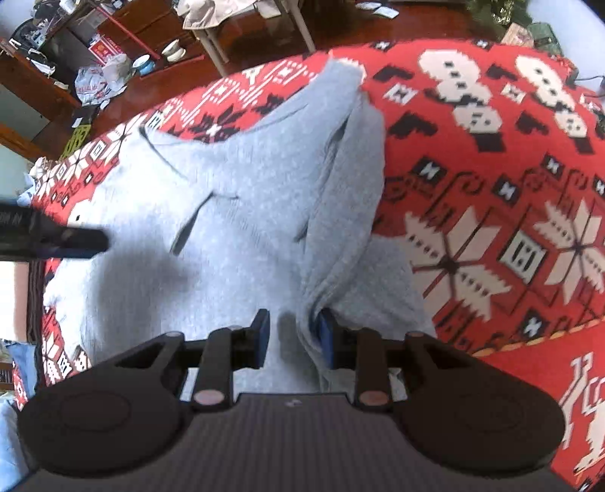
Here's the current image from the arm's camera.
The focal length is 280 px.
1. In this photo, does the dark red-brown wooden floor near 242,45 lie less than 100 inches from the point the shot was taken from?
Yes
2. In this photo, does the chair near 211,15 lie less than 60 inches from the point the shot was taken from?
Yes
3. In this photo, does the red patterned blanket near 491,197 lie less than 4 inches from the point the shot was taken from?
No
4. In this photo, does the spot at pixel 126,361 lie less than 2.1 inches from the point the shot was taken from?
No
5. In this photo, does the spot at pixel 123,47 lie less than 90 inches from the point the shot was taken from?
Yes
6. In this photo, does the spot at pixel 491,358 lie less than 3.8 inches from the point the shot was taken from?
No
